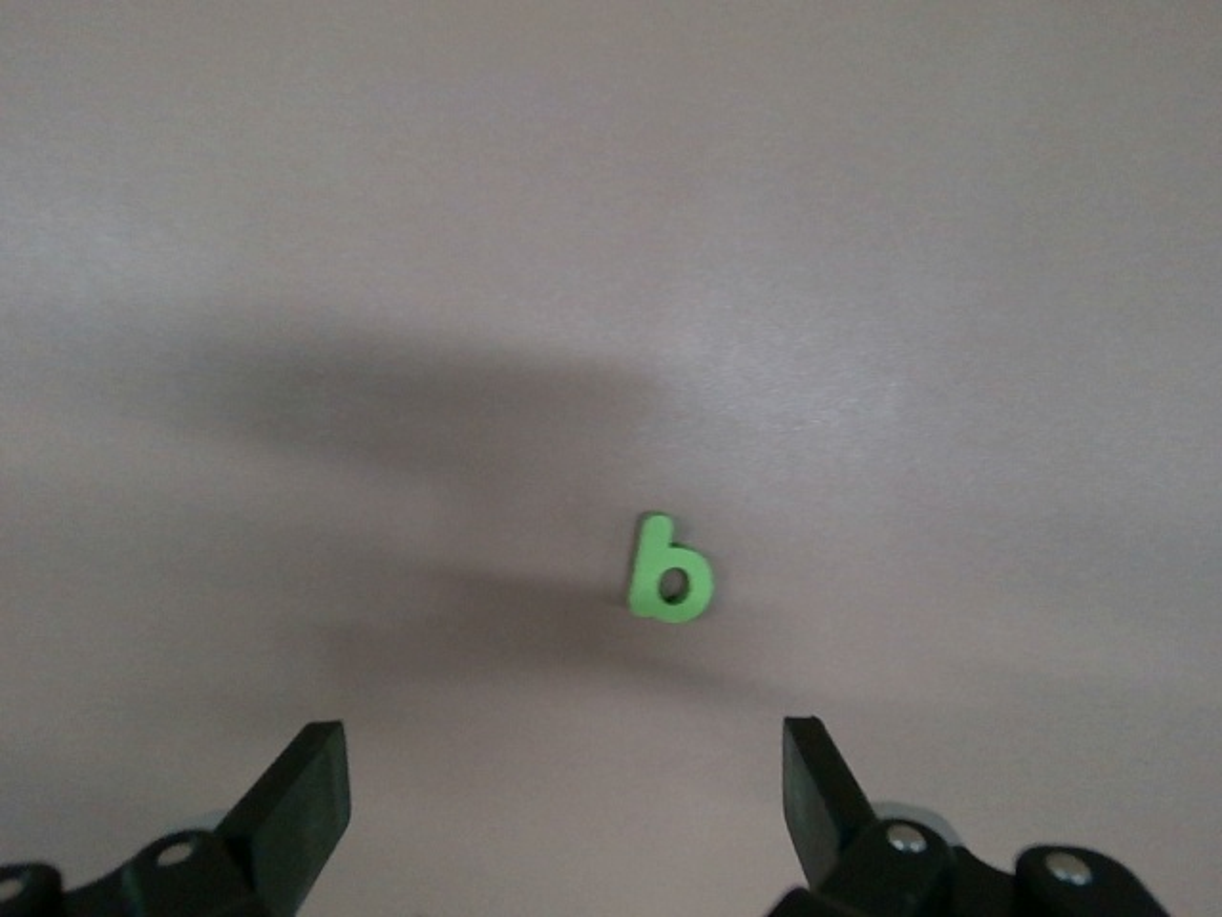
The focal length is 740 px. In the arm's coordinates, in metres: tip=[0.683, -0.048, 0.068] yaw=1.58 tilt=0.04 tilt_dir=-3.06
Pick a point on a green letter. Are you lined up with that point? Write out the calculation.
Green letter: at (659, 554)
Going straight down, the gripper lands at: (579, 632)
Offset right in the image ≈ 0.024 m
Offset up in the image ≈ 0.027 m
Image right, in the arm's axes = (cos(yaw), sin(yaw)) = (cos(1.58), sin(1.58)) = (-0.009, 1.000)
Image up, in the arm's axes = (-sin(yaw), cos(yaw)) = (-1.000, -0.009)
Move = offset right × image right + offset up × image up = 0.024 × (-0.009, 1.000) + 0.027 × (-1.000, -0.009) = (-0.027, 0.024) m
New position = tip + move = (0.683, -0.048) + (-0.027, 0.024) = (0.656, -0.024) m
Length of the move = √((-0.027)² + 0.024²) = 0.036 m
Lined up (within 0.02 m)? 0.036 ≥ 0.02, so no
